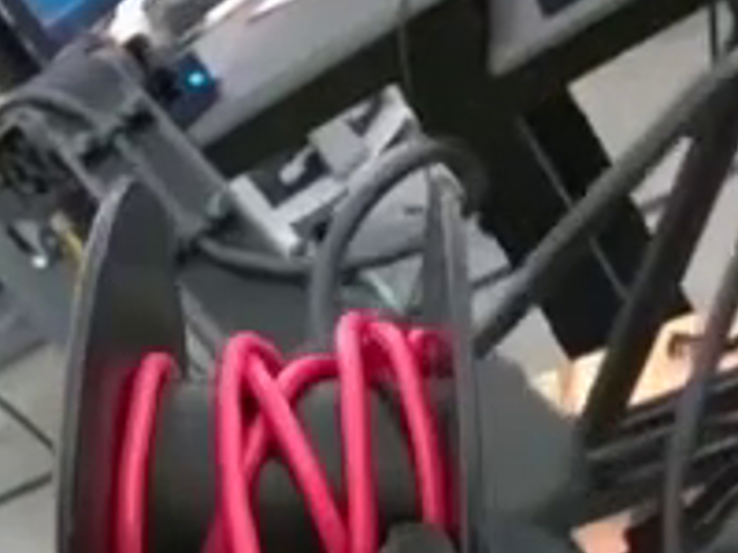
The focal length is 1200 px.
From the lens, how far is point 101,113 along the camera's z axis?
1.609ft

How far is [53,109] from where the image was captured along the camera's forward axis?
500 mm

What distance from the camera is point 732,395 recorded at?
729mm

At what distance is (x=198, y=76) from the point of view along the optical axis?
114.5 cm

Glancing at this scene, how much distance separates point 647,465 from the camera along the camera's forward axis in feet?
2.362

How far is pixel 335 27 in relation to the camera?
3.762 ft

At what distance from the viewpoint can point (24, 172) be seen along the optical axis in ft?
1.617
